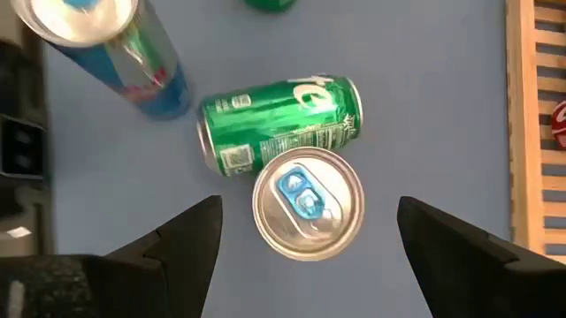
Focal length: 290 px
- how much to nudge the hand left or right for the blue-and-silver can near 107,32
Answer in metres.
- left 0.087 m
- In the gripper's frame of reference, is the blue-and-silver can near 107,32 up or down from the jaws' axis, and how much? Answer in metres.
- up 0.065 m
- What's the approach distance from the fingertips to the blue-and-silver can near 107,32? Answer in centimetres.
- around 3.9 cm
